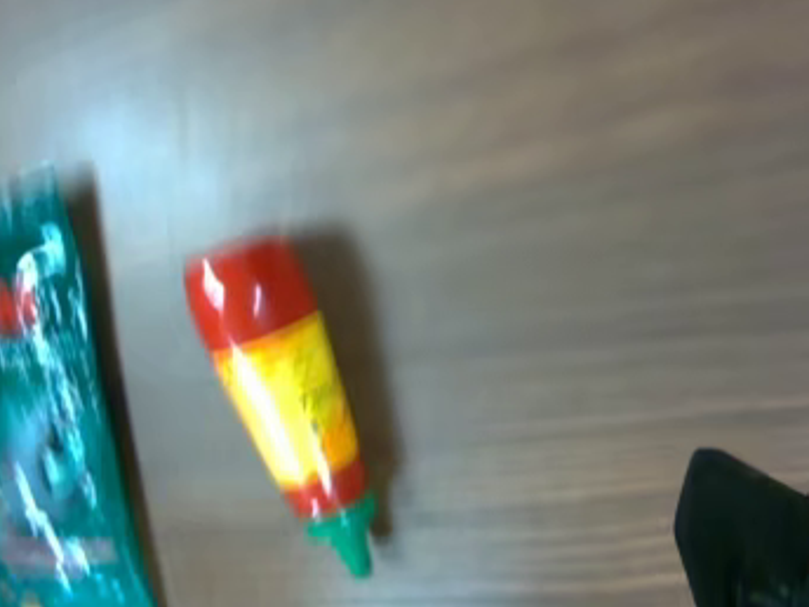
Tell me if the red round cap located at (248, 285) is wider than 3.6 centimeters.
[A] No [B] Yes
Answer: [B] Yes
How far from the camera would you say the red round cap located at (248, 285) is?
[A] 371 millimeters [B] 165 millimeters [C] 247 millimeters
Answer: [A] 371 millimeters
